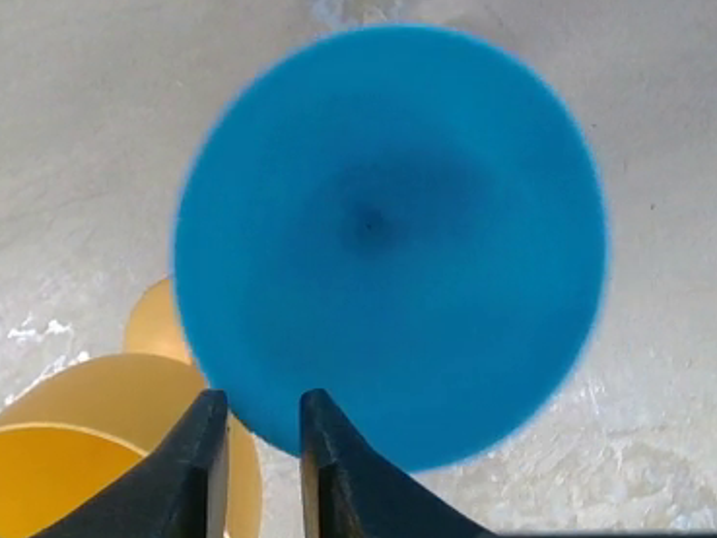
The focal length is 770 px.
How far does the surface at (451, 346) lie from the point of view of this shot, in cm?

~18.7 centimeters

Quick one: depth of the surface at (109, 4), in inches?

~11.7 inches

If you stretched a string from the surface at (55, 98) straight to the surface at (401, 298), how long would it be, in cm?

~19.0 centimeters

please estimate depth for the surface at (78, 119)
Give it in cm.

~30.4 centimeters

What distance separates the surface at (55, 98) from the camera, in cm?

~30.3 centimeters

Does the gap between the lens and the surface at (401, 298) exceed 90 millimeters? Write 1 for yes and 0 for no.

1

